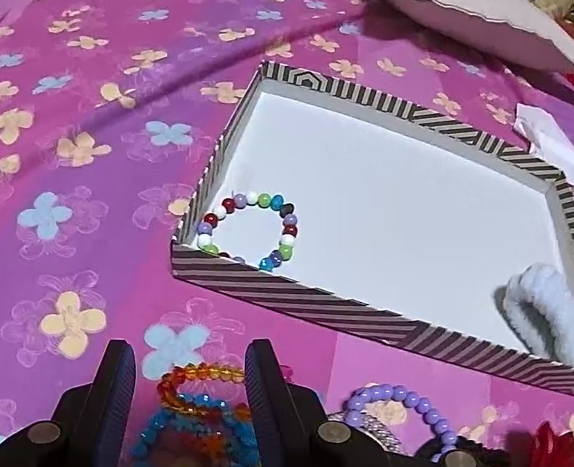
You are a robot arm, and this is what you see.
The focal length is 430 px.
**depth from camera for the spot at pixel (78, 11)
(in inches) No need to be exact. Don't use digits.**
Nineteen inches.

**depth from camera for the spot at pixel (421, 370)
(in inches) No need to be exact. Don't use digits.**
Ten inches.

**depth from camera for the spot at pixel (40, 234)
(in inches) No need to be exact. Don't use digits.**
Ten inches.

